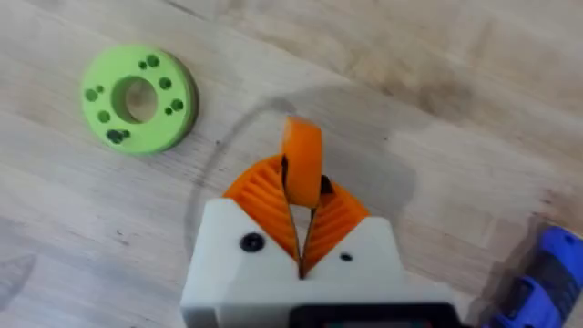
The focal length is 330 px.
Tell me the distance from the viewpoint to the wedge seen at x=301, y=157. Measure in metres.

approximately 0.189 metres

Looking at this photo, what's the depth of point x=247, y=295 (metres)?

approximately 0.112 metres

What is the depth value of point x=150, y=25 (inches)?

approximately 10.8 inches

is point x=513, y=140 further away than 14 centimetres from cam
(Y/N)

Y

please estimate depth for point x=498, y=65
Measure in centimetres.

approximately 28.3 centimetres

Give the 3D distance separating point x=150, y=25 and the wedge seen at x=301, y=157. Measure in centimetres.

approximately 18.6 centimetres

